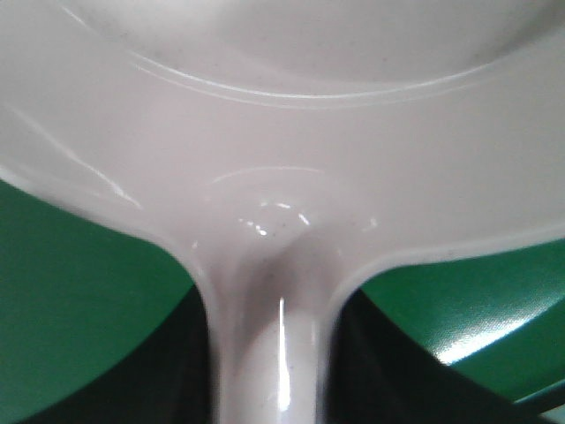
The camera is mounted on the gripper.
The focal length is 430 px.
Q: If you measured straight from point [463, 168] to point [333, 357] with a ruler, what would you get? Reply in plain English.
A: approx 5.6 centimeters
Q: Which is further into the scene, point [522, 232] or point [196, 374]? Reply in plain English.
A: That's point [522, 232].
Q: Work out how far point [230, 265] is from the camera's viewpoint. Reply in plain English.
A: 10.0 centimeters.
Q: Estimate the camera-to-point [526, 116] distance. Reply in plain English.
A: About 10.4 centimeters from the camera.
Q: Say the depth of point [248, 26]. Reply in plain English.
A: About 10.9 centimeters from the camera.
